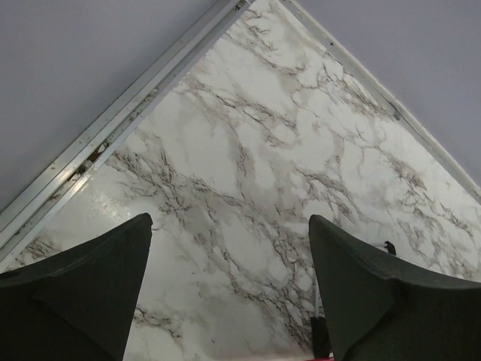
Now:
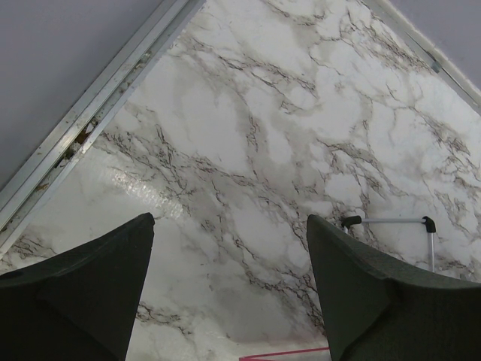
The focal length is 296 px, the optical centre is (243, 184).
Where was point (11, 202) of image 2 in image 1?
[27, 209]
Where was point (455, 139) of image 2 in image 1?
[413, 176]
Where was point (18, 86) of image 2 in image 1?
[52, 109]
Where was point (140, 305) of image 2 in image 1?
[136, 308]
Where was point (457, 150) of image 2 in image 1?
[415, 185]
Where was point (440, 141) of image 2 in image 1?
[400, 176]
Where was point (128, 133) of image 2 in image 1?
[136, 154]
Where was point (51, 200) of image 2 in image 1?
[64, 208]
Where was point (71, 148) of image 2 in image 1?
[83, 165]
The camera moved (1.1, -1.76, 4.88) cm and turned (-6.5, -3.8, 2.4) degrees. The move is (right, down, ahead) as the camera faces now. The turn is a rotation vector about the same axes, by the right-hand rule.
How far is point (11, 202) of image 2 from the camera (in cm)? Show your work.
Same point in image 1: (27, 209)
Lens distortion: small
Without the rotation = (27, 209) rotated by (6.5, 3.8, -2.4) degrees = (57, 183)
Disparity in x = 57 - 11 = 46 px
Pixels from centre = 57 - 243 = -186 px
Depth = (focal length × move right - pixels from centre × move ahead) / disparity = (296 × 1.1 - (-186) × 4.88) / 46 = (325.6 - (-907.68)) / 46 = 1233.28 / 46 = 26.8 cm
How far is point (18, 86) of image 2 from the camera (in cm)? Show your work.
Same point in image 1: (52, 109)
Lens distortion: small
Without the rotation = (52, 109) rotated by (6.5, 3.8, -2.4) degrees = (69, 84)
Disparity in x = 69 - 18 = 51 px
Pixels from centre = 69 - 243 = -174 px
Depth = (focal length × move right - pixels from centre × move ahead) / disparity = (296 × 1.1 - (-174) × 4.88) / 51 = (325.6 - (-849.12)) / 51 = 1174.72 / 51 = 23.0 cm
